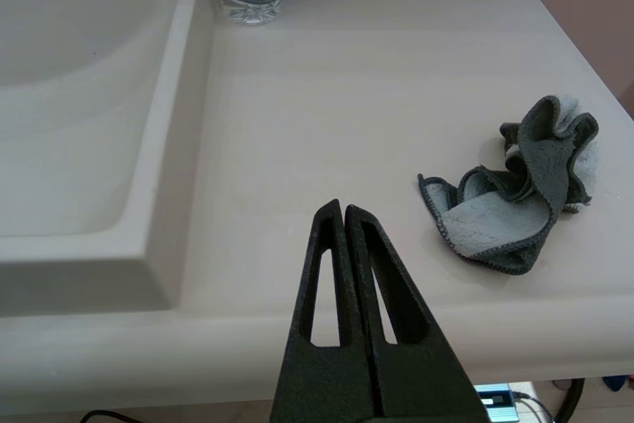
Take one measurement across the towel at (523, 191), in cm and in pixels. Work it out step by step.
Actual size ≈ 10.6 cm
Edges: (443, 241), (582, 155)
Size in pixels = sqrt((582 - 443)^2 + (241 - 155)^2) = 163 px
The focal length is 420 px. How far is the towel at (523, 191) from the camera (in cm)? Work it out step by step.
Depth = focal length * actual size / size in pixels = 420 * 10.6 / 163 = 27.3 cm
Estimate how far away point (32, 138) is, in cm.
39.0
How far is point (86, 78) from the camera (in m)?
0.426
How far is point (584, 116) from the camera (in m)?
0.268
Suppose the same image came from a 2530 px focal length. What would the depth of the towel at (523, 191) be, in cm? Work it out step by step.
Depth = focal length * actual size / size in pixels = 2530 * 10.6 / 163 = 164.5 cm
